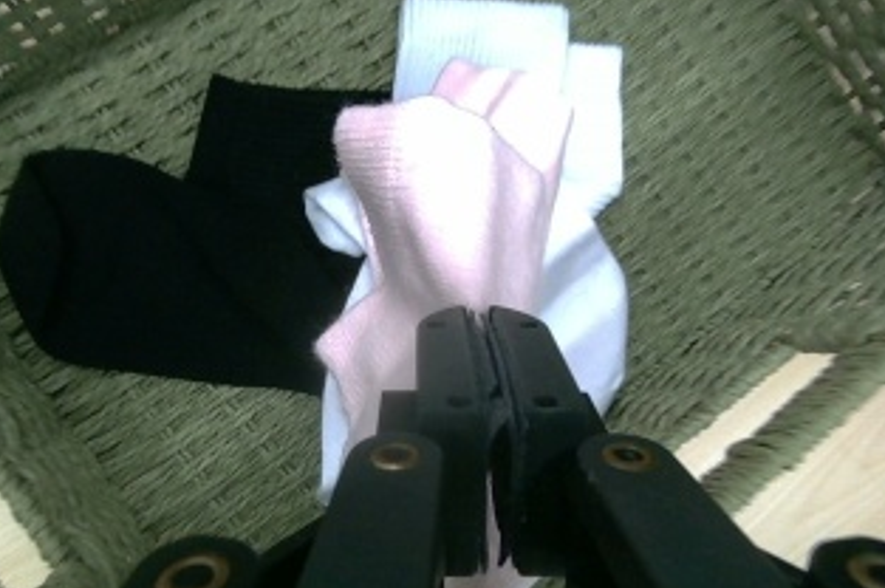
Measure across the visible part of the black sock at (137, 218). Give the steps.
Actual size ≈ 10.8 cm
Edges: (10, 203), (316, 240)
Size in the image = sqrt((316 - 10)^2 + (240 - 203)^2) = 308 px
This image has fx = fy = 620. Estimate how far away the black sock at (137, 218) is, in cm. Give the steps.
Depth = focal length * actual size / size in the image = 620 * 10.8 / 308 = 21.7 cm
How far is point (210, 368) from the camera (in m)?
0.24
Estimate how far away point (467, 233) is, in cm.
13.3
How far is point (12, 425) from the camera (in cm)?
18.6
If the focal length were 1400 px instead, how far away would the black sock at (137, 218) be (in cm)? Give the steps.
Depth = focal length * actual size / size in the image = 1400 * 10.8 / 308 = 49.1 cm
